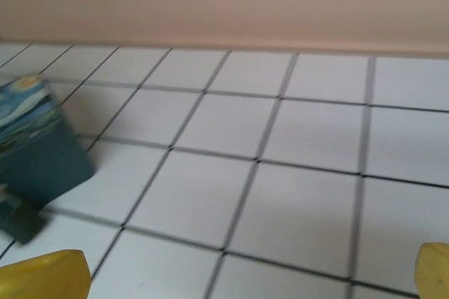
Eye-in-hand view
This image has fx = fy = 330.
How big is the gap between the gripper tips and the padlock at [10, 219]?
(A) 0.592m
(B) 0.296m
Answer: (B) 0.296m
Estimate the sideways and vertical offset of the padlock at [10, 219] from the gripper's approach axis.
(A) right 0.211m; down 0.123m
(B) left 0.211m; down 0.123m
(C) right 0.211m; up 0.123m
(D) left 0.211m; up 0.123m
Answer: (B) left 0.211m; down 0.123m
